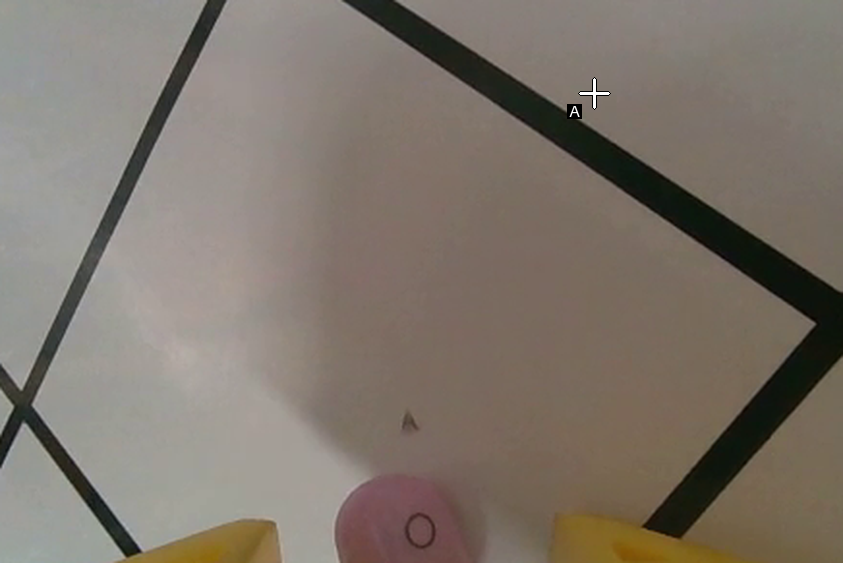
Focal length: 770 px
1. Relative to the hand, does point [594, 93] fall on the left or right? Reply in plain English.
From the hand's current position, point [594, 93] is to the right.
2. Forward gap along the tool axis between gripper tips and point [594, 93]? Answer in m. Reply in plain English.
In the gripper's forward direction, the gap from the tips to point [594, 93] measures 0.024 meters.
